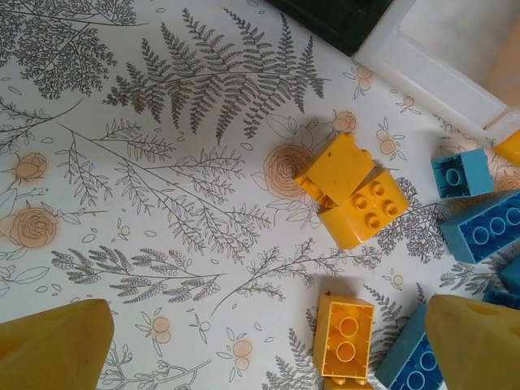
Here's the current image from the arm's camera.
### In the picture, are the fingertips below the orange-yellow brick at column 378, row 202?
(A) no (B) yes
(B) yes

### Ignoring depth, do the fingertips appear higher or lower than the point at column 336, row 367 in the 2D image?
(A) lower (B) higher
(B) higher

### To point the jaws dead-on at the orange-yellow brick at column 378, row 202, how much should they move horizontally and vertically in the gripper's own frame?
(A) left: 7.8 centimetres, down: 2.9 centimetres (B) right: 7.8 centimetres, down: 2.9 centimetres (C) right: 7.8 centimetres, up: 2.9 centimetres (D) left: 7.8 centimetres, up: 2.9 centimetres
(B) right: 7.8 centimetres, down: 2.9 centimetres

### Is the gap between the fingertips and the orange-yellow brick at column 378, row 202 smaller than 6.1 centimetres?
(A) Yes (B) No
(B) No

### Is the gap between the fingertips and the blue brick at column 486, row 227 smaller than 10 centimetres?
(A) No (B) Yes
(A) No

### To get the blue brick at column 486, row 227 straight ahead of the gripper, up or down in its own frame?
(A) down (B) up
(A) down

